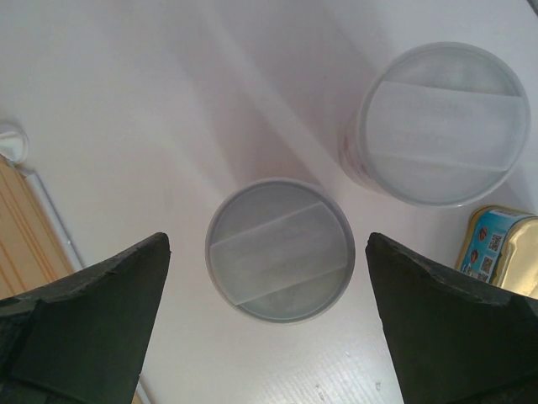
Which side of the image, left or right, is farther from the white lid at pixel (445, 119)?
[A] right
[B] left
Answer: [B]
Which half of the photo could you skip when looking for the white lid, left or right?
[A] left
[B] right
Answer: [A]
